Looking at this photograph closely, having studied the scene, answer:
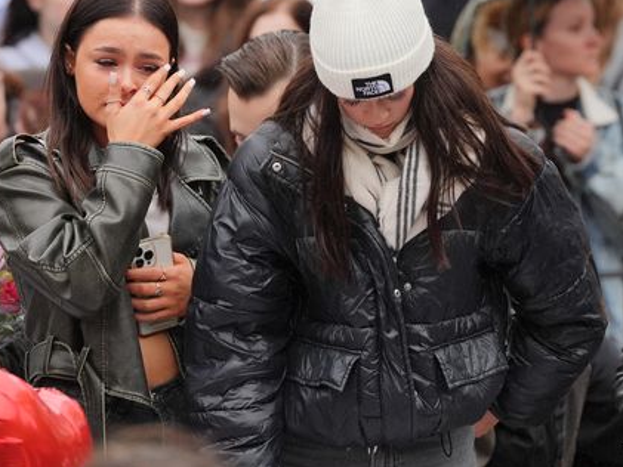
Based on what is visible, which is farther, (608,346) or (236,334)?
(608,346)

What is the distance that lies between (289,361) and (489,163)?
60 cm

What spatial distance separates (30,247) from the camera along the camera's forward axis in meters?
7.58

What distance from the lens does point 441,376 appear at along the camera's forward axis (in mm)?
7652

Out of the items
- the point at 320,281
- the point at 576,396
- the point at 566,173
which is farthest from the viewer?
the point at 566,173

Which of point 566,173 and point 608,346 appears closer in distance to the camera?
point 608,346

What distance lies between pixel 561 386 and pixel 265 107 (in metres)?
1.61

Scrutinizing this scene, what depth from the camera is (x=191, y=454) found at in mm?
4531

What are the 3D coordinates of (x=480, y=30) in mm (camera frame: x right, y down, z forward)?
(558, -673, 13122)

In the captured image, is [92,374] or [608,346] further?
[608,346]

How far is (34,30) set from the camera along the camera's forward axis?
47.1ft

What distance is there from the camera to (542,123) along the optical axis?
12.2 metres

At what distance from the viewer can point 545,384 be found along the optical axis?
7953mm

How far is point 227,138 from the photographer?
429 inches

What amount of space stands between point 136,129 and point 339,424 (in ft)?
2.29

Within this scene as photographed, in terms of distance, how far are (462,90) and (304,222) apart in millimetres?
407

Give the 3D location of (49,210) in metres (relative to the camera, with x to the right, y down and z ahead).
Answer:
(-0.51, -0.04, 7.74)

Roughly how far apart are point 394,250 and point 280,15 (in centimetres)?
387

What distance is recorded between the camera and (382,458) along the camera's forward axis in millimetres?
7841

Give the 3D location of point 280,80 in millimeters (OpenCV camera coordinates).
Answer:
(-73, -362, 9352)

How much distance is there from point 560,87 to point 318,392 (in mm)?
4762

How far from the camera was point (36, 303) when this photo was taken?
791 cm

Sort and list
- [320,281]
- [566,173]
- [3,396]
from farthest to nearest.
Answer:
[566,173], [320,281], [3,396]
